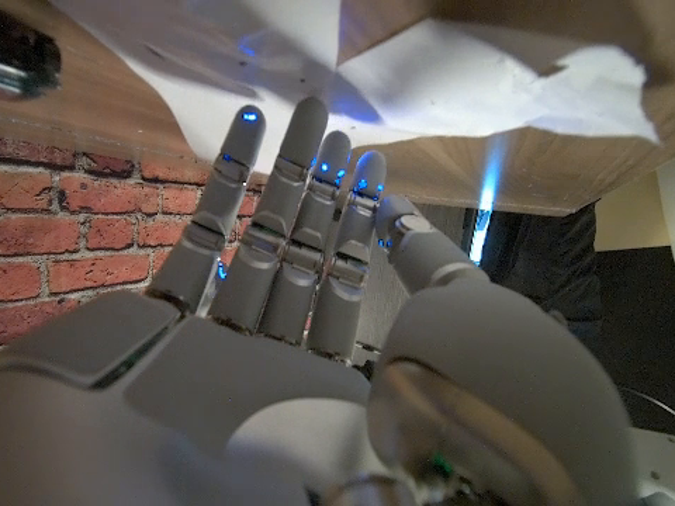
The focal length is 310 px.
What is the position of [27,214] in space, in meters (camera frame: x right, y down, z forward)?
(-0.521, -0.060, 0.472)

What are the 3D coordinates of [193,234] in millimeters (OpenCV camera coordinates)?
(-50, -6, 103)

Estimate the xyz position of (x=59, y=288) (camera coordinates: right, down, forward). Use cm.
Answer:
(-51.3, 6.1, 52.2)

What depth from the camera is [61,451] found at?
0.136ft

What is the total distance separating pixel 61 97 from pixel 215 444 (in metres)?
0.216

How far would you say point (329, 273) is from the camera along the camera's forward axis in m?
0.123

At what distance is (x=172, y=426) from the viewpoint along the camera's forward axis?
51 mm

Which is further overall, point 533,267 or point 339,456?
point 533,267

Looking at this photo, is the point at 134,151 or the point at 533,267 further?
the point at 533,267

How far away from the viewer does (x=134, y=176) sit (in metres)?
0.613

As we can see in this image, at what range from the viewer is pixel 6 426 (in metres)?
0.041

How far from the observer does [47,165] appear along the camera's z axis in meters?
0.488

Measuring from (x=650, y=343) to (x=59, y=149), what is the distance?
2.230 m

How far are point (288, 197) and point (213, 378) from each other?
0.074m

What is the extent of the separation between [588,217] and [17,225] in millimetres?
1560

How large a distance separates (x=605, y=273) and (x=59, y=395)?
2058 mm

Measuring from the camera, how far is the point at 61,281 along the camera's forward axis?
0.524 metres

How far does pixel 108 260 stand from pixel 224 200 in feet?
2.098

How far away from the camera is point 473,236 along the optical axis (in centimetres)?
210.5

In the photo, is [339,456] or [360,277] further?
[360,277]

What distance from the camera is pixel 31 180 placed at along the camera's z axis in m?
0.472

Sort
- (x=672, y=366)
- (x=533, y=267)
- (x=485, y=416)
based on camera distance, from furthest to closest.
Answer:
(x=672, y=366)
(x=533, y=267)
(x=485, y=416)

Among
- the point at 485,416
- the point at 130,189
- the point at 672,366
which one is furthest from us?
the point at 672,366
